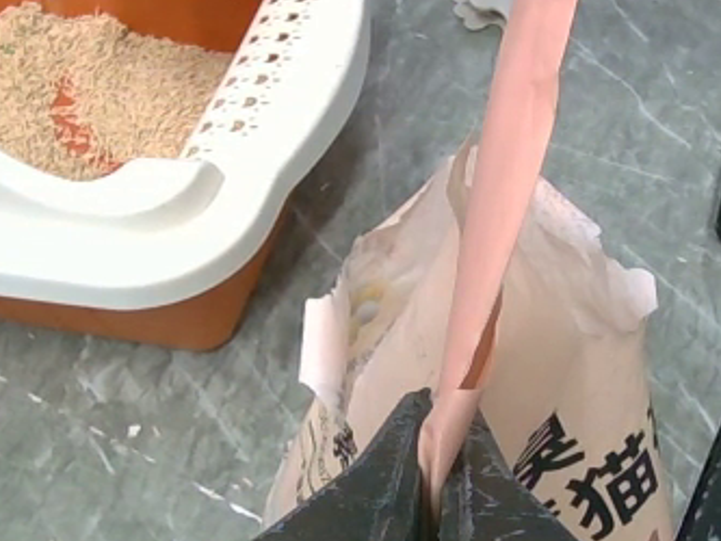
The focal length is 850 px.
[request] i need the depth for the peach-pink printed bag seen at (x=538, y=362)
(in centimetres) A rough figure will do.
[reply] ~19 cm
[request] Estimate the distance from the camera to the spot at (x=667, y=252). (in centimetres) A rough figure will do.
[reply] ~46 cm
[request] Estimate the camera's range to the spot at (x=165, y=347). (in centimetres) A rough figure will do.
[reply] ~46 cm
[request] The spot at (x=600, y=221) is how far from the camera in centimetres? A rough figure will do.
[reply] ~48 cm
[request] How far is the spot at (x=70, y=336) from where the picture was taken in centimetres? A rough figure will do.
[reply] ~47 cm
